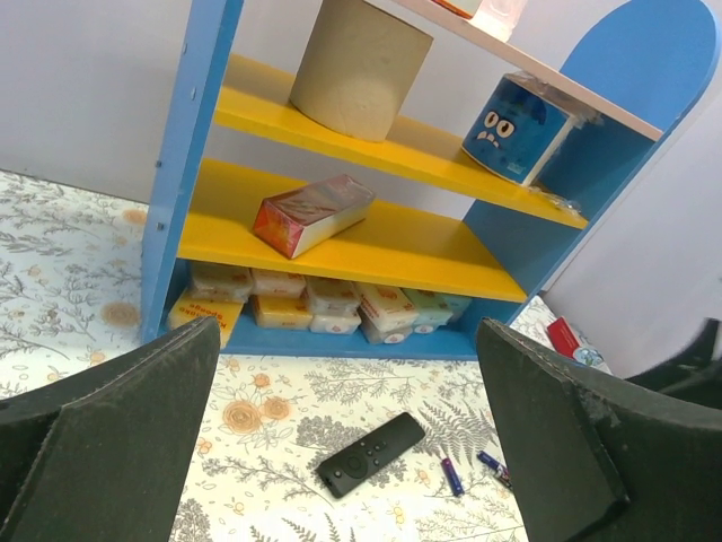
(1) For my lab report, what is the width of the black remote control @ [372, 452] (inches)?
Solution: about 1.5 in
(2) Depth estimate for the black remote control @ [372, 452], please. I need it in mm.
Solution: about 477 mm
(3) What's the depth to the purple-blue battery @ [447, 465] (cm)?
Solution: about 51.5 cm
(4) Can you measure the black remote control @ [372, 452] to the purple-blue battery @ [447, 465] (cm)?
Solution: about 10.2 cm
